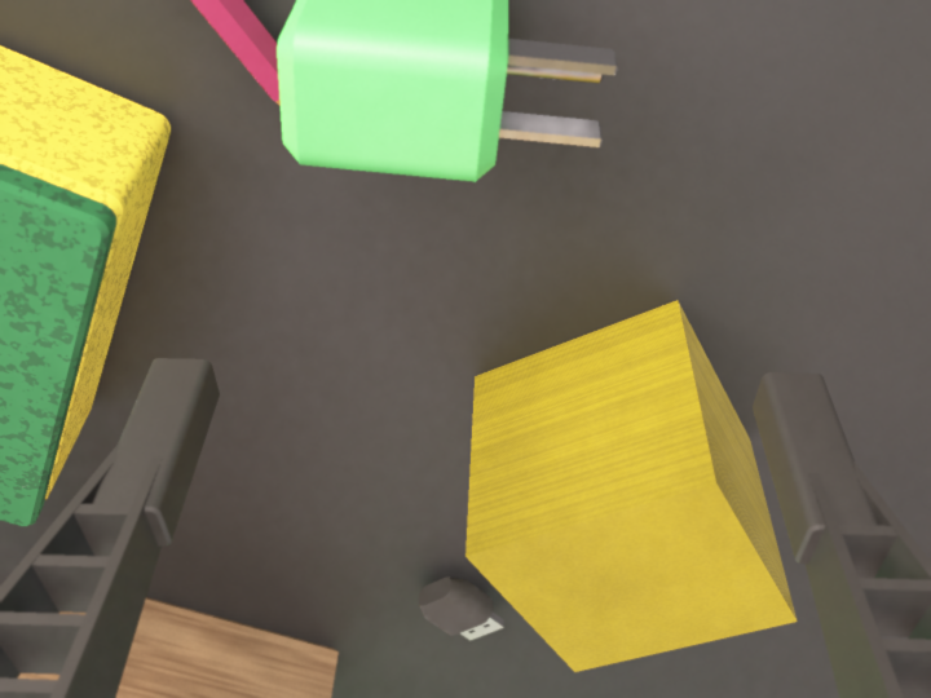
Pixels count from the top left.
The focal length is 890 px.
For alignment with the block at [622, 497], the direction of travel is right.
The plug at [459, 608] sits 14.0 cm from the gripper's fingertips.
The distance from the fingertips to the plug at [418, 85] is 5.4 cm.
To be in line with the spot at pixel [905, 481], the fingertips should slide 11.5 cm to the right.
